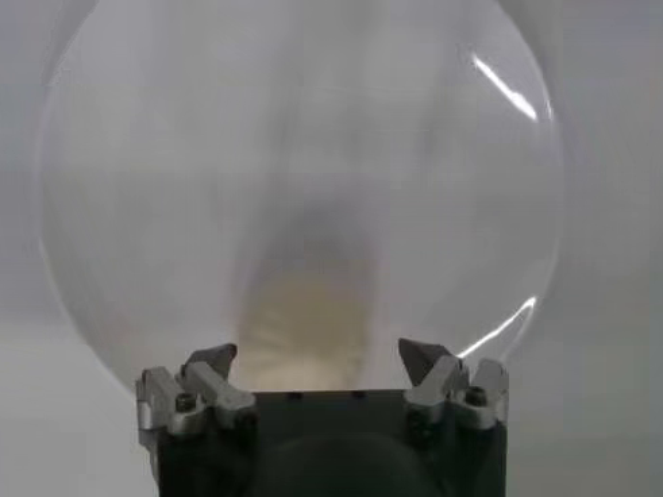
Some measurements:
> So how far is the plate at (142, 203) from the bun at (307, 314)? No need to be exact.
Roughly 5 in in a straight line.
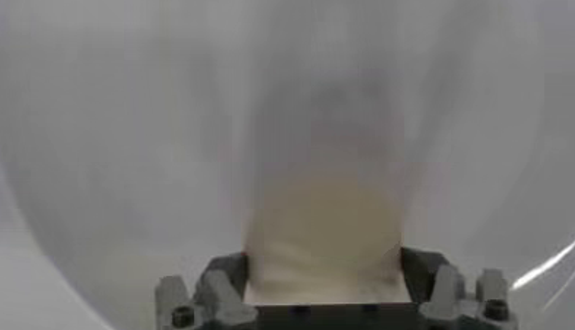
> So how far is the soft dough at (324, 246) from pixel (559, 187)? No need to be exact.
Roughly 5 in in a straight line.
